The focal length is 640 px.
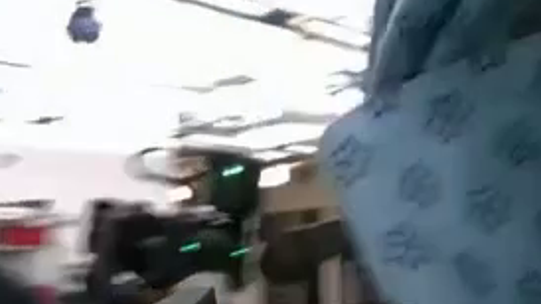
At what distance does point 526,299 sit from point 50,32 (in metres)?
4.278

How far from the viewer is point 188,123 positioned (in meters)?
4.328

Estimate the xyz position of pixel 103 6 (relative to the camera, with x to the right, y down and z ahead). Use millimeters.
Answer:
(-944, -837, 4042)

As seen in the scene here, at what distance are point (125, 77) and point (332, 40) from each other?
1.315 m

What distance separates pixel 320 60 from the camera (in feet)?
13.830

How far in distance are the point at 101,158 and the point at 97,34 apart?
0.748 m

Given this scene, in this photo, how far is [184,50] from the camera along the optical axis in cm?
417.4

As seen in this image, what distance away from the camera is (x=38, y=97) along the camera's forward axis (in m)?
4.282

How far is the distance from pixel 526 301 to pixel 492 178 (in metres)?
0.022

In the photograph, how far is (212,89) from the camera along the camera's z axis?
4292 millimetres

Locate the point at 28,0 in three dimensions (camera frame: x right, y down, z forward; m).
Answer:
(-1.342, -0.848, 4.016)

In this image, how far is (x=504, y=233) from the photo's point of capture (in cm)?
10.5

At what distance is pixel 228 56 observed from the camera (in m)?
4.201

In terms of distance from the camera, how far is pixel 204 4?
4.044 m

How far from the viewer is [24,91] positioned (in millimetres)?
4246

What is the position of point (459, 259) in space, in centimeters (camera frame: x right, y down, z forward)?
(3.2, 1.8, 10.5)
